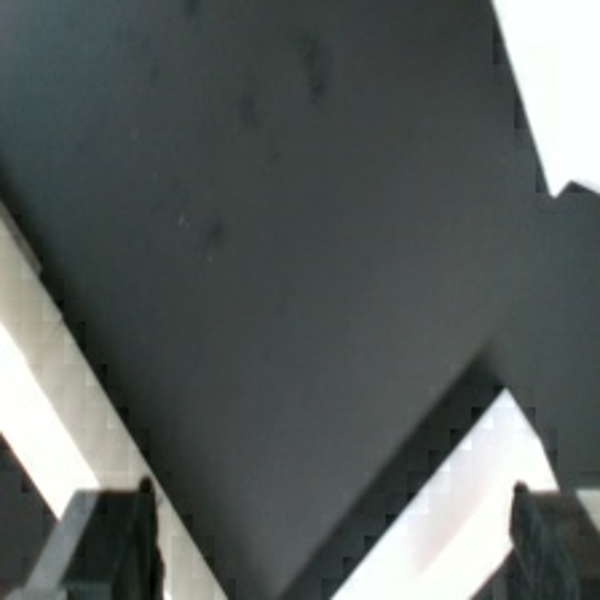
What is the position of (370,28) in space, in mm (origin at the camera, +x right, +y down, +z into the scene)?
(29, -65, 182)

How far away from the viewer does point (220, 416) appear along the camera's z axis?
210 mm

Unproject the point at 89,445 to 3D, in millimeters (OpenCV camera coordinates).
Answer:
(-92, 36, 182)

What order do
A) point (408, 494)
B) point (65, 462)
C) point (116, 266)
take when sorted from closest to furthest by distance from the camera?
point (65, 462) → point (116, 266) → point (408, 494)

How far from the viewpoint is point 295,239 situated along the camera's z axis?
0.196 meters

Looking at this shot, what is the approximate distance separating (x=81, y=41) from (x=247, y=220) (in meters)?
0.080

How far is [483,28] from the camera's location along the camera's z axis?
0.184 m

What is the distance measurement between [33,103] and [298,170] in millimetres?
115

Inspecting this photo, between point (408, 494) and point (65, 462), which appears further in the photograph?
point (408, 494)

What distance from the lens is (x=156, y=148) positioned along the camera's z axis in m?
0.187

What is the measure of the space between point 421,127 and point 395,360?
0.064 metres

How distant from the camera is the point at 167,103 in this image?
18.4cm

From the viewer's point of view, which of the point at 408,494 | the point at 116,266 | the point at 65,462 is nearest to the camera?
the point at 65,462

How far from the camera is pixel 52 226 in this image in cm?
19.1

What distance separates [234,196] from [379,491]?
113mm

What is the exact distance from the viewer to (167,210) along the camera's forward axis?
192mm

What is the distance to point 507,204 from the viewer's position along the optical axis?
198mm

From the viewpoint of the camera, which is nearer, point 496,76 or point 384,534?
point 496,76

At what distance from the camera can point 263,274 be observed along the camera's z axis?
19.9cm

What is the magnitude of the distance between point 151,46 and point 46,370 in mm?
88

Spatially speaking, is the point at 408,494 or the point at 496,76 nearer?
the point at 496,76

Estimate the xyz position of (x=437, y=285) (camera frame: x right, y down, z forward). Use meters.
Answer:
(0.064, -0.003, 0.203)

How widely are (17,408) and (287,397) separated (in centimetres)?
11.4
